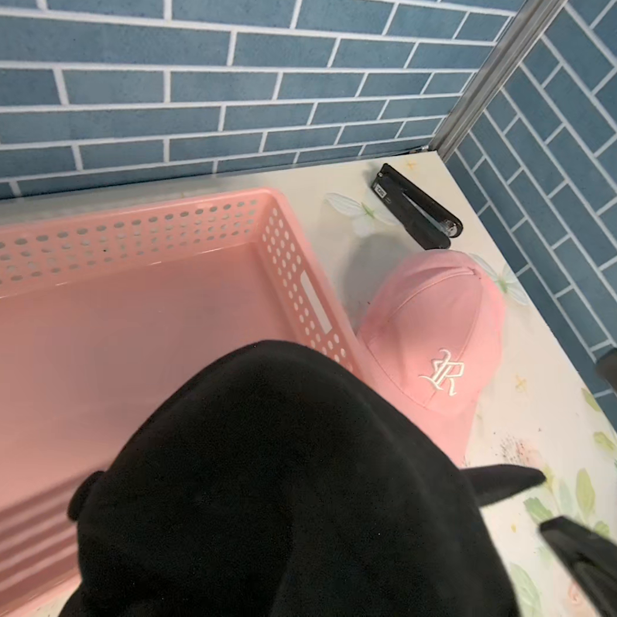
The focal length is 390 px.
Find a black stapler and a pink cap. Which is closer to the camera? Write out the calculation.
Black stapler: at (416, 205), depth ≈ 60.6 cm
Pink cap: at (435, 340), depth ≈ 40.5 cm
Depths: 40.5 < 60.6
Closer: pink cap
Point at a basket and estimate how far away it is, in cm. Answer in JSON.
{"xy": [83, 325], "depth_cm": 37.5}
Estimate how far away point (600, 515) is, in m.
0.499
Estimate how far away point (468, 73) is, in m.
0.625
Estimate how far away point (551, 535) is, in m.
0.099
